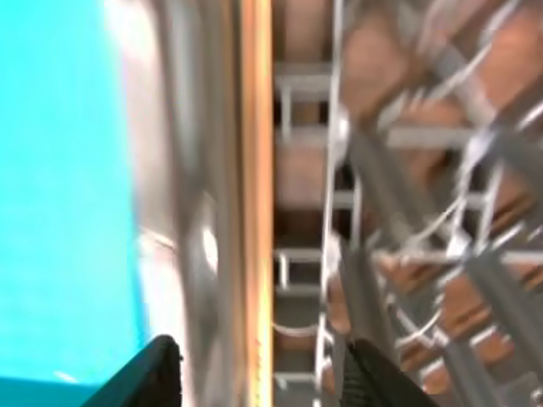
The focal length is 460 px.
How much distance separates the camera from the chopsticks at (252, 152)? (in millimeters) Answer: 164 mm.
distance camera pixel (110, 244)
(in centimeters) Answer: 21.1 cm.
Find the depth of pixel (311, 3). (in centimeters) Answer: 16.1 cm.
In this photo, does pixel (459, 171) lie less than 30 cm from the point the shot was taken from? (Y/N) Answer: Y.
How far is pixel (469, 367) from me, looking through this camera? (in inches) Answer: 8.3 in.
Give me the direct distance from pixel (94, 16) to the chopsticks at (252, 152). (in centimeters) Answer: 7.9 cm.
